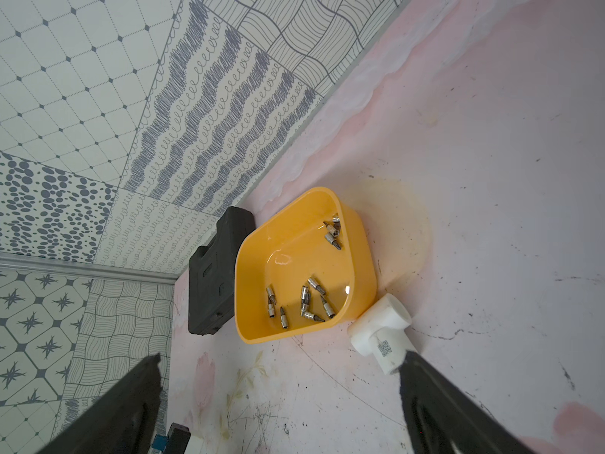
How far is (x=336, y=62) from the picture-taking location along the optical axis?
17.81 inches

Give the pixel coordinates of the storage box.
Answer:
(295,252)

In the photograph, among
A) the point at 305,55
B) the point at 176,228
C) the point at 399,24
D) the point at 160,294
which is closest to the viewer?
the point at 399,24

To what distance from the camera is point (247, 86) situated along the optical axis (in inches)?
17.43

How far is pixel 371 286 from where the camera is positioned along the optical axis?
0.290 m

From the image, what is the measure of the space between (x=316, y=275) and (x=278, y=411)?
20.2 cm

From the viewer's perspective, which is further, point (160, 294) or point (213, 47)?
point (160, 294)

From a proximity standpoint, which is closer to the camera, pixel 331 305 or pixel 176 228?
pixel 331 305

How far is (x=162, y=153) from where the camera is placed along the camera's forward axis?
504 mm

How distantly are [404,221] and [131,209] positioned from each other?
0.633m

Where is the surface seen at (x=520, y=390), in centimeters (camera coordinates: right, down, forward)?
(16.4, 11.6, 21.5)

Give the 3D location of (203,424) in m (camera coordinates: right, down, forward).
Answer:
(-0.219, 0.401, 0.542)

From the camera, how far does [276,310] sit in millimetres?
437

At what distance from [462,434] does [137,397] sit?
0.300ft

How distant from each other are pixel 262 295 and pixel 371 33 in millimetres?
457

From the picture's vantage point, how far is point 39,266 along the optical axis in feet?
2.157

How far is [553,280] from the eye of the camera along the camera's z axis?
21.5 centimetres

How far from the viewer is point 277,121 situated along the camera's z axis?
1.693ft
